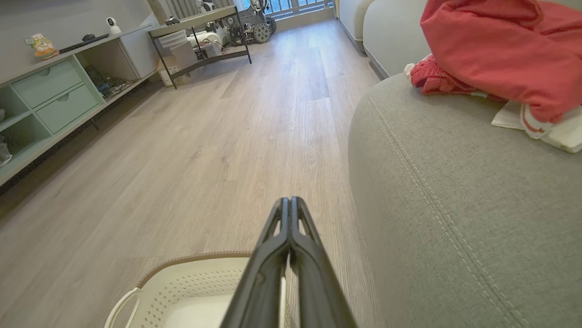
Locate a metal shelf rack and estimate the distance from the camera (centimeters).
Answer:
[213,17], 195.6 centimeters

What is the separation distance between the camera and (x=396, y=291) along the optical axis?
0.27m

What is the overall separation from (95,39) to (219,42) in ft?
4.64

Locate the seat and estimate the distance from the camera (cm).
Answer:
(465, 224), 21.3 cm

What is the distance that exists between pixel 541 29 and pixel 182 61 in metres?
2.47

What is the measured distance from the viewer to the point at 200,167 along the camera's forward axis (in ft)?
3.46

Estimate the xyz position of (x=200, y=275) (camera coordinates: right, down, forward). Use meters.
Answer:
(-0.182, 0.225, 0.489)

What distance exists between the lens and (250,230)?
71.7 cm

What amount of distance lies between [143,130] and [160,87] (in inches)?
41.65

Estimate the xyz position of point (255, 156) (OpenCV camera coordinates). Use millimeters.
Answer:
(-148, -28, 1024)

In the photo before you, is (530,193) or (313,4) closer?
(530,193)

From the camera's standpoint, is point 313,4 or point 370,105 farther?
point 313,4

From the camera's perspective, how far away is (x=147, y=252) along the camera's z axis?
73.6 centimetres

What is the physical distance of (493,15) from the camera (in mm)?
261

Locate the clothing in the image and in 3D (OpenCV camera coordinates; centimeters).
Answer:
(509,47), at (22.3, -11.8, 24.5)

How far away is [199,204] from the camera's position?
2.828 feet

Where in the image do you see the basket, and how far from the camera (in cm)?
[170,293], 49.8 cm

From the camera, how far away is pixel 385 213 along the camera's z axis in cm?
29.8

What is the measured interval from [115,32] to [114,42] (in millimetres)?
427

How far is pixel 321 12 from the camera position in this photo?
10.964 feet

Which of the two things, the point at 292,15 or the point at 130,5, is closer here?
the point at 130,5
